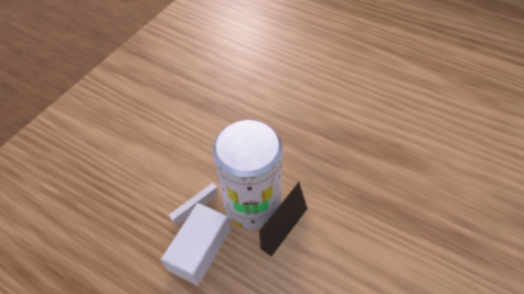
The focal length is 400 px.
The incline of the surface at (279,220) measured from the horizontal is 72 deg.
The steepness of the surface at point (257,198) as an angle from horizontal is 90 deg.
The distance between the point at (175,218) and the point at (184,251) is 6 cm.
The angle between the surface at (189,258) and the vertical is 90 deg.
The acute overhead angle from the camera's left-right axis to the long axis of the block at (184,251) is 64 deg.
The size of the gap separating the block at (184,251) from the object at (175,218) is 1 cm.
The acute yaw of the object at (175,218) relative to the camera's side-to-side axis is 42 deg.
